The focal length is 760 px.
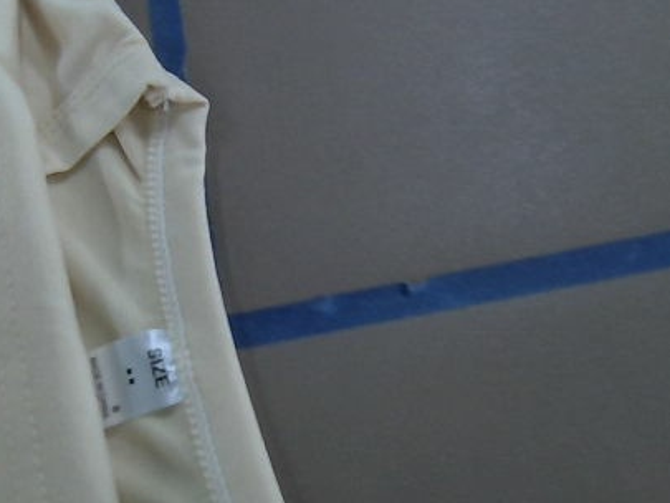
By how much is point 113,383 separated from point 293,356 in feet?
0.150

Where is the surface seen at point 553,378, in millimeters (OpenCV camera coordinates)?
(52, 30, 184)

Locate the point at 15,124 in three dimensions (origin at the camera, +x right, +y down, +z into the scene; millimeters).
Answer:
(-87, -35, 208)

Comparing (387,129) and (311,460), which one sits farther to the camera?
(387,129)

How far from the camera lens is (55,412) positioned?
17.7 centimetres

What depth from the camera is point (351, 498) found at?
0.574 ft

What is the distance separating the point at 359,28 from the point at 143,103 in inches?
2.70

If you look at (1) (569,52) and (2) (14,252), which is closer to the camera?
(2) (14,252)

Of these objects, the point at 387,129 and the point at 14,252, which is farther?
the point at 387,129

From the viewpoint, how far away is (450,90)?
0.224 meters

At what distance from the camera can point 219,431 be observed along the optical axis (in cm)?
18.1

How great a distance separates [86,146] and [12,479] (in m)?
0.094

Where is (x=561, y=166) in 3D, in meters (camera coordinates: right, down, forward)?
(0.061, -0.023, 0.211)

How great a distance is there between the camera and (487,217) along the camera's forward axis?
0.674 ft

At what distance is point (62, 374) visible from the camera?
181 mm

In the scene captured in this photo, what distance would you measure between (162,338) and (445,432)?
0.074 meters

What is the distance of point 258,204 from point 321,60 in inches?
2.00

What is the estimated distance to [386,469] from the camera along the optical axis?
0.582 feet

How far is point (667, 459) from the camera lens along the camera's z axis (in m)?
0.174

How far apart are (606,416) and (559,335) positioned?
0.072ft

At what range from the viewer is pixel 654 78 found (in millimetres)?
221
